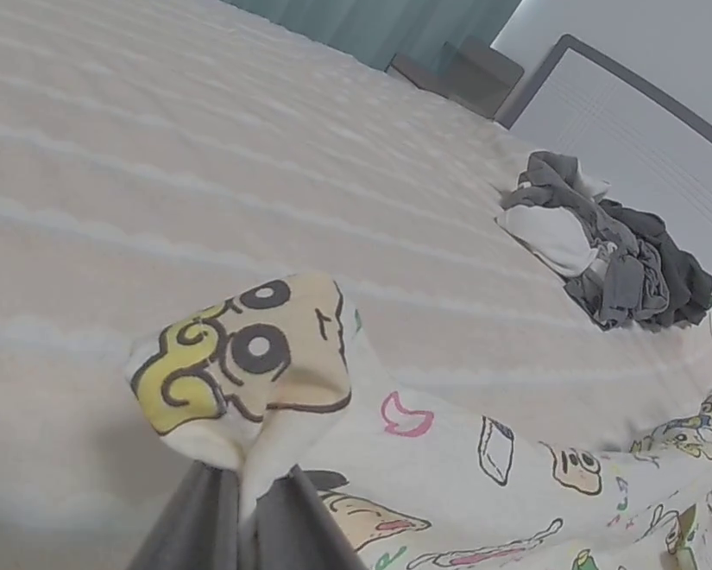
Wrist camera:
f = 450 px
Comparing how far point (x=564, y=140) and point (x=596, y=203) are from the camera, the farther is point (x=564, y=140).
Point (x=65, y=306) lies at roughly 18 cm from the camera.
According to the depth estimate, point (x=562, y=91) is 150 cm from the camera.
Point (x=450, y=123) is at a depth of 114 cm.
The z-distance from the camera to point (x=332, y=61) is 97 cm.
